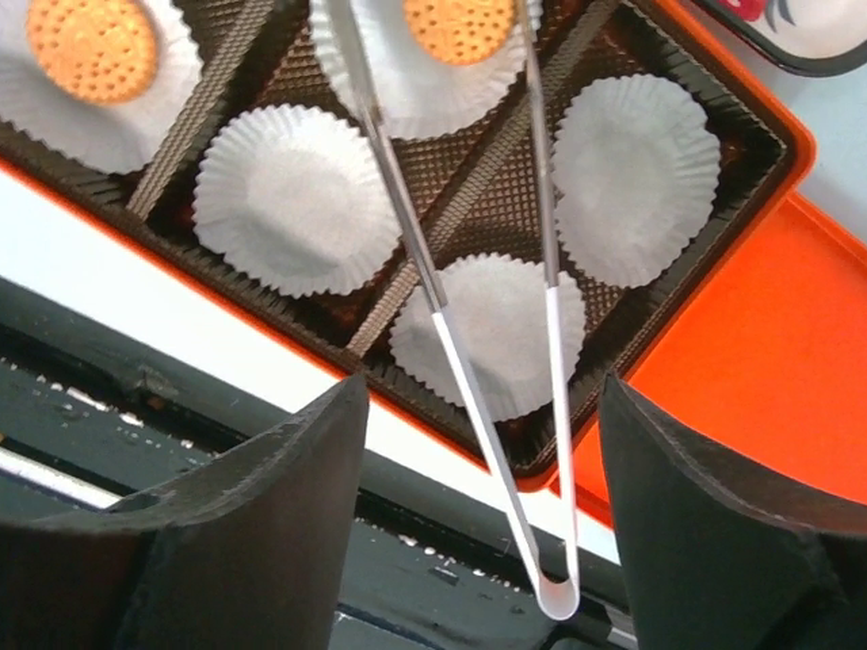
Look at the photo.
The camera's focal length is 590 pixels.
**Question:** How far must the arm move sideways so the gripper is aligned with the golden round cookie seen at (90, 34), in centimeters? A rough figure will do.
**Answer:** The lateral move that lines the hand up with the golden round cookie seen at (90, 34) is 16 centimeters to the left.

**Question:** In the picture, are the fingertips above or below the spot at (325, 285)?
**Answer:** The fingertips appear below the spot at (325, 285) in the picture.

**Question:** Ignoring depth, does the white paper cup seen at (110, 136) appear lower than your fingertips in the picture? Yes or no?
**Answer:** No.

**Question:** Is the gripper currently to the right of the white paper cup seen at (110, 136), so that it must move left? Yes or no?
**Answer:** yes

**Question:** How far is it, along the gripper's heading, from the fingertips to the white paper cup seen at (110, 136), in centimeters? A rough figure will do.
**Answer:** Looking down the gripper's axis, the fingertips are behind the white paper cup seen at (110, 136) by 14 centimeters.

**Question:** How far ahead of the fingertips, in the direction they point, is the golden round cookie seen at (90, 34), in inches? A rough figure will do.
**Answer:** To be level with the golden round cookie seen at (90, 34), the gripper must still advance 6 inches.

